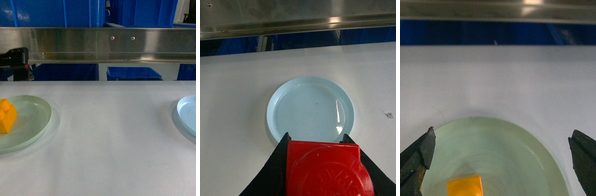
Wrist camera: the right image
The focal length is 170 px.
Relative to the end effector, the green plate seen at 524,151 falls on the right.
The yellow block seen at 465,186 is positioned to the gripper's left.
In the gripper frame, the vertical correction needed to align with the green plate seen at 524,151 is 80 mm down.
